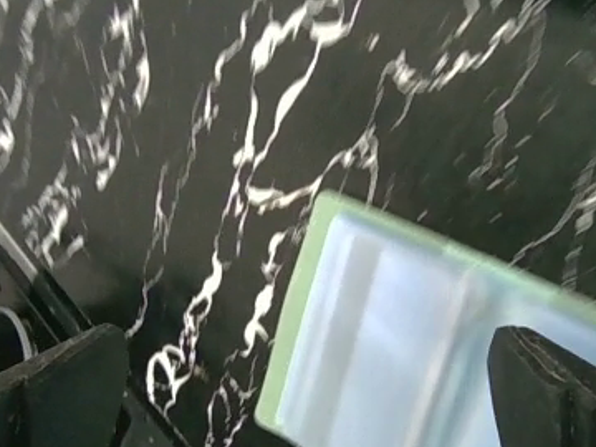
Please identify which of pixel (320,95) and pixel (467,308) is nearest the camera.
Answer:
pixel (467,308)
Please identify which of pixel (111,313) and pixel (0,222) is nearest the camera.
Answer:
pixel (111,313)
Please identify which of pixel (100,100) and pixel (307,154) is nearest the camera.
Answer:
pixel (307,154)
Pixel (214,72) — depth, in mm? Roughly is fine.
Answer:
311
